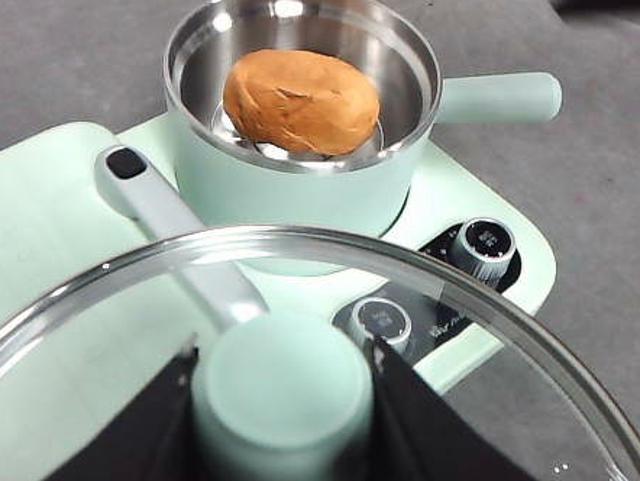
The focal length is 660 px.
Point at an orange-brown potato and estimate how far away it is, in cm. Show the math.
Location: (301, 100)
Opposite edges: (225, 87), (378, 117)
Size in pixels = √((378 − 225)² + (117 − 87)²) = 156 px
Physical size ≈ 8.7 cm
Depth = focal length × physical size / size in pixels = 660 × 8.7 / 156 = 36.8 cm
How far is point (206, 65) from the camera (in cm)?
39.0
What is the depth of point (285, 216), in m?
0.350
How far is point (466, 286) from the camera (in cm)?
16.6
